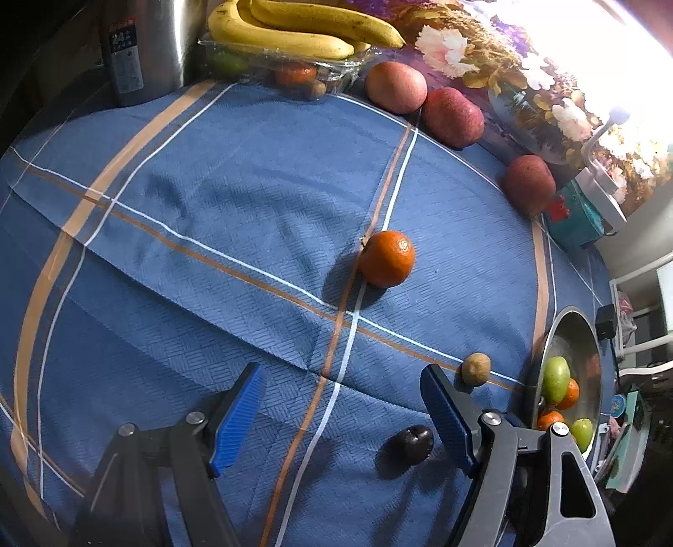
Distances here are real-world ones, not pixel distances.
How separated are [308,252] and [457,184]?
0.593ft

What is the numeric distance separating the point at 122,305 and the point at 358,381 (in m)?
0.157

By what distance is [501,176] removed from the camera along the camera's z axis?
275 mm

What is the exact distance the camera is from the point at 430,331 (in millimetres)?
176

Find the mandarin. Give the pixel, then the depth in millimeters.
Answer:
[386, 258], 147 millimeters

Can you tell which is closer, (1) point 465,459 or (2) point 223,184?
(1) point 465,459

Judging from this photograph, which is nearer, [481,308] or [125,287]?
[125,287]

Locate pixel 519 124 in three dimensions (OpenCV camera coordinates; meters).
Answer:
(0.250, -0.239, 0.235)

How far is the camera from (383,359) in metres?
0.158

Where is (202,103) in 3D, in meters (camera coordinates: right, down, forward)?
(-0.136, -0.189, 0.173)

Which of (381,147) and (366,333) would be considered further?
(381,147)

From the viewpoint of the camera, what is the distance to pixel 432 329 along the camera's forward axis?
0.582 feet

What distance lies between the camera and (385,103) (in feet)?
0.745

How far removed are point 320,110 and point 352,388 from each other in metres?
0.249

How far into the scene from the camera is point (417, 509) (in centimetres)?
13.6

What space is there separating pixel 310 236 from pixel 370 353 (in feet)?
0.279

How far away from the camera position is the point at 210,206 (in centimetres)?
15.2

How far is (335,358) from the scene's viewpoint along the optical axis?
150 mm
